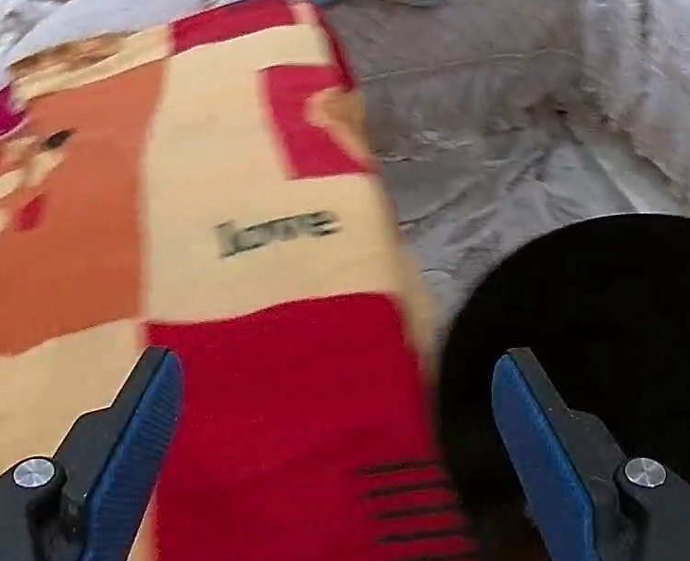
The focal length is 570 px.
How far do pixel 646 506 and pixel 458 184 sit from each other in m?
1.046

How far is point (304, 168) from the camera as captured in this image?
0.303m

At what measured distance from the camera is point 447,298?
883 millimetres

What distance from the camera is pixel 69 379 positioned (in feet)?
0.704

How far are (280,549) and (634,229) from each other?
8.36 inches

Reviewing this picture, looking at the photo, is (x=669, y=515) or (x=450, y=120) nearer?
(x=669, y=515)

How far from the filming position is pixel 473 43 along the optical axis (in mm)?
1010

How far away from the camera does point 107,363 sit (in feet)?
0.712

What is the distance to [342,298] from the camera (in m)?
0.234

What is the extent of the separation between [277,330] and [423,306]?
0.216ft

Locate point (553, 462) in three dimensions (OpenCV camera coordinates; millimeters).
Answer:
(34, 30, 85)

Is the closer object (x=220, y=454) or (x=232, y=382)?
(x=220, y=454)

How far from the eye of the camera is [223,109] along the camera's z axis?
14.58 inches

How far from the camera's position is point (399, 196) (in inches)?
42.78

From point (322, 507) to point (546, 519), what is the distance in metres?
0.096

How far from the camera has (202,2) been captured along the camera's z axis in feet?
3.270

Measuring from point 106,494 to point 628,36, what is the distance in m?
1.074

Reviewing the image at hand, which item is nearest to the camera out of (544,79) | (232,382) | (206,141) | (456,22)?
(232,382)

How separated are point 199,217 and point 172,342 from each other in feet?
0.277

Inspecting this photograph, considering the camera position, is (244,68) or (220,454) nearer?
(220,454)

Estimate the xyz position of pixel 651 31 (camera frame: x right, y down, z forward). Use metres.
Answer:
(0.535, -0.411, 0.814)

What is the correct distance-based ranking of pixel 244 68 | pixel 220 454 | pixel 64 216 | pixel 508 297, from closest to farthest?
pixel 220 454, pixel 508 297, pixel 64 216, pixel 244 68

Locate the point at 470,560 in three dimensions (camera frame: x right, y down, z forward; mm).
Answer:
(37, 85, 155)
